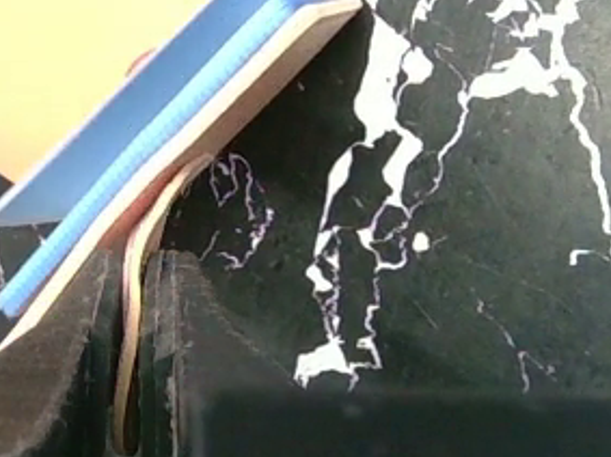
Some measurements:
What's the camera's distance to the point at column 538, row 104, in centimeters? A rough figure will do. Roughly 20 centimeters.
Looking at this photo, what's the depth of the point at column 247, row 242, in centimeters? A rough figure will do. I'd estimate 23 centimeters.
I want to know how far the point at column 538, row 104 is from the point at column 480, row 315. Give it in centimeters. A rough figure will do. Around 5 centimeters, point to point.
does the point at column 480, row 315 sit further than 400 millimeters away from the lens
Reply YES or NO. NO
